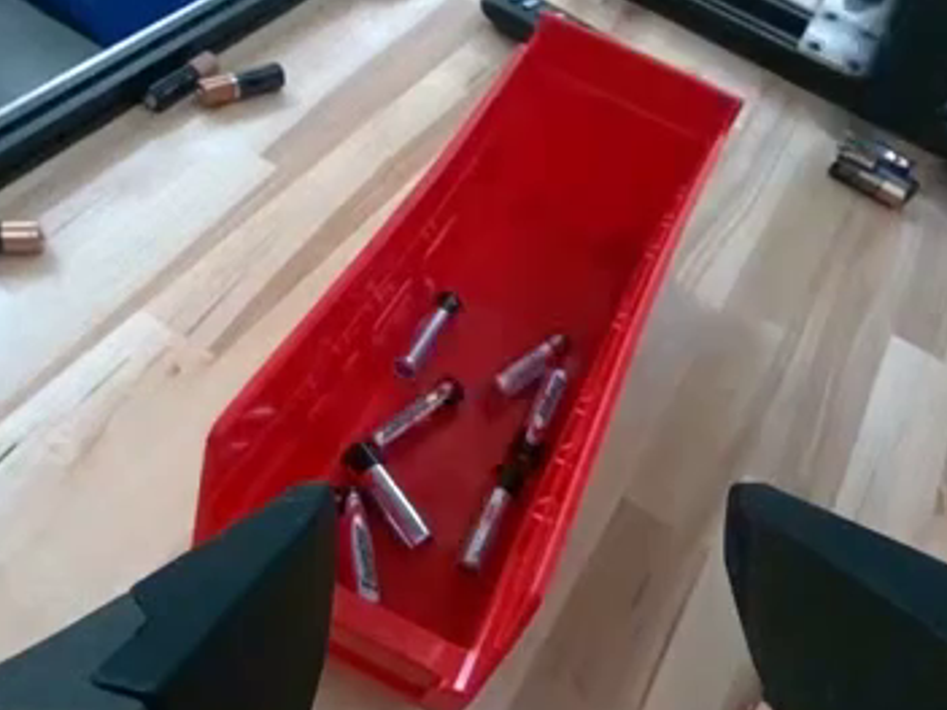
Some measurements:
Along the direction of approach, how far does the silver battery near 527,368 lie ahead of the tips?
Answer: 27.3 centimetres
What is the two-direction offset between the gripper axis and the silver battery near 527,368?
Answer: right by 1.7 centimetres, then down by 7.6 centimetres
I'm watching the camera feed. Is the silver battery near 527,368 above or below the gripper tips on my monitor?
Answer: above
